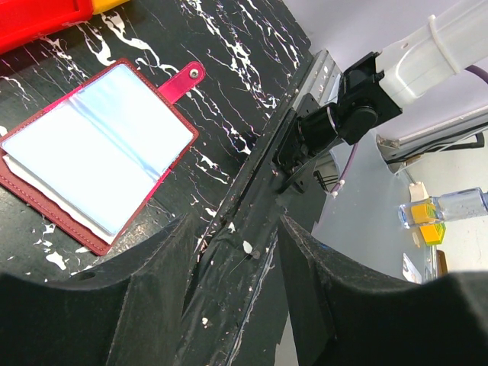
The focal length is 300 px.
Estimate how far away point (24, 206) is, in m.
0.20
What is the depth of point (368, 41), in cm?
60.9
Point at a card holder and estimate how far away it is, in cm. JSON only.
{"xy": [65, 173], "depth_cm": 21.3}
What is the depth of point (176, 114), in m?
0.30
